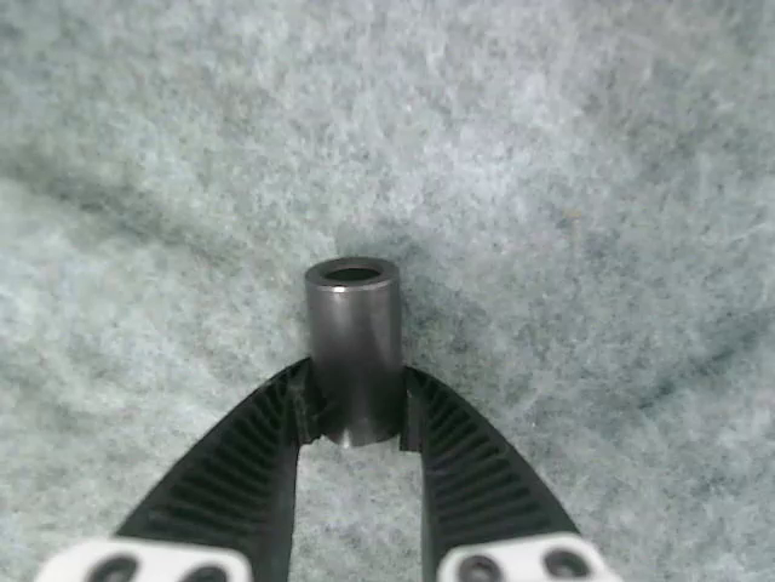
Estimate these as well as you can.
What is the longest dimension of the sleeve at (352, 329) (cm)? Leave out the unit.

3.8

Set the gripper width for the sleeve at (352, 329): how wide is it (cm)? Leave out the unit.

1.8

Looking at this photo, what's the depth of the sleeve at (352, 329) (cm)? Leave out the unit.

10.2

